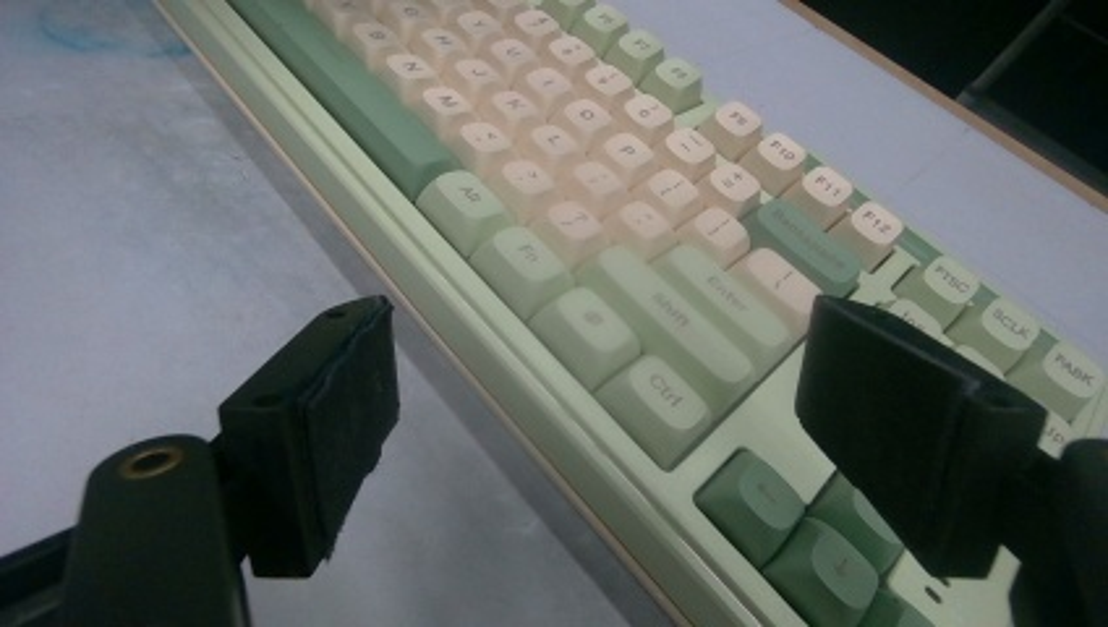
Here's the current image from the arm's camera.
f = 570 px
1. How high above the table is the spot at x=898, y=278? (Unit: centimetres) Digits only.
3.0
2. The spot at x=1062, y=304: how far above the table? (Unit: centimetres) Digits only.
0.0
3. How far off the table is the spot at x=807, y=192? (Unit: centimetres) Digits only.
3.7
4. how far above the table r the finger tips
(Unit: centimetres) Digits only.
4.2
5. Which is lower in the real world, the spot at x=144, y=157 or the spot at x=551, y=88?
spot at x=144, y=157
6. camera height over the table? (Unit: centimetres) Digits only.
12.8
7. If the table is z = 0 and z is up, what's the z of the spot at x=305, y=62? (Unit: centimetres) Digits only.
2.6
